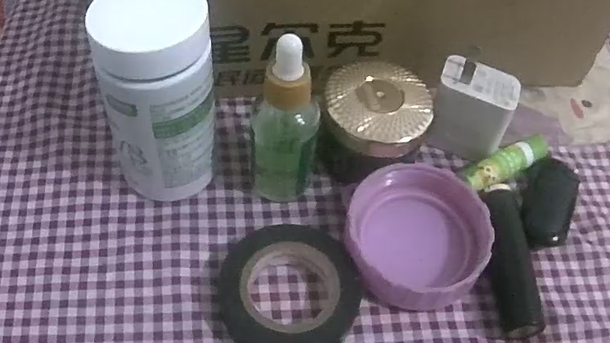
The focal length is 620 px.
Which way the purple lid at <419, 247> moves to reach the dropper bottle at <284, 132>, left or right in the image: left.
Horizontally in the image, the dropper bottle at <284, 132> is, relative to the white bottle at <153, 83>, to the right.
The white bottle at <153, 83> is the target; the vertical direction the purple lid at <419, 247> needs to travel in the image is up.
